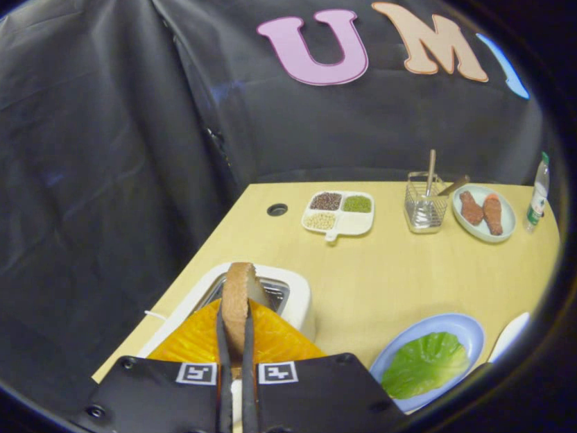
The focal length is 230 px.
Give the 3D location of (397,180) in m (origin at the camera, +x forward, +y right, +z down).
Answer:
(0.767, 0.409, -0.148)

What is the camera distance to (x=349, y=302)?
0.355m

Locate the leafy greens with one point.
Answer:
[424,365]

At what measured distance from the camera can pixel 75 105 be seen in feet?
1.036

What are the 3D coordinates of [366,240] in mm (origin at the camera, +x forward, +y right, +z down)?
(463, 168, 57)

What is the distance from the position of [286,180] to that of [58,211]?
78.2 cm

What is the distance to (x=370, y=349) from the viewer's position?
275mm

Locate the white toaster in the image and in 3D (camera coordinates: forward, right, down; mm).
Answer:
(299,298), at (190, 12, 83)

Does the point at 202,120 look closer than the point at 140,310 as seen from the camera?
No

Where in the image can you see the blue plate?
(471, 332)

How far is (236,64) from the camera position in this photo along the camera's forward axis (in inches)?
24.39

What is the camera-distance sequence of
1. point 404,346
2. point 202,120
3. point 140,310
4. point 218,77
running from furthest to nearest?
point 202,120
point 218,77
point 140,310
point 404,346

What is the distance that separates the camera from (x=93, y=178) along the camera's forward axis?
0.413 m

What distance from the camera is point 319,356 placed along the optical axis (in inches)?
3.23

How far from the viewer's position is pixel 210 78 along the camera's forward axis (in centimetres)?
64.8

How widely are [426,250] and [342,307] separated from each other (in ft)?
0.717

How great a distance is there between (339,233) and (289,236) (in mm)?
114

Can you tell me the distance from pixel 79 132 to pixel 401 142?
0.971m

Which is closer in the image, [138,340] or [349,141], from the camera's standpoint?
[138,340]

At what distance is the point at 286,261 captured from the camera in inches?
18.09
